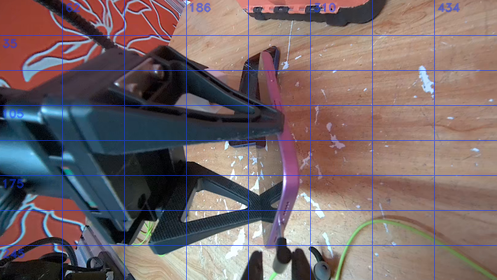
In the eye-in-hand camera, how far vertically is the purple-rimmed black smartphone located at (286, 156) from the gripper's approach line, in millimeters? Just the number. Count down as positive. -35
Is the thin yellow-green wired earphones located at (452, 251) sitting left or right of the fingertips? right
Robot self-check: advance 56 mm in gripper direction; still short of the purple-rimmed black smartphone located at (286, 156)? nope
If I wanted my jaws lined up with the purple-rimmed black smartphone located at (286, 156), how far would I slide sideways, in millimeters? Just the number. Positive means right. +3
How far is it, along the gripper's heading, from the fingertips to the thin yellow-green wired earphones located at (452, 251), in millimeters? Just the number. 28
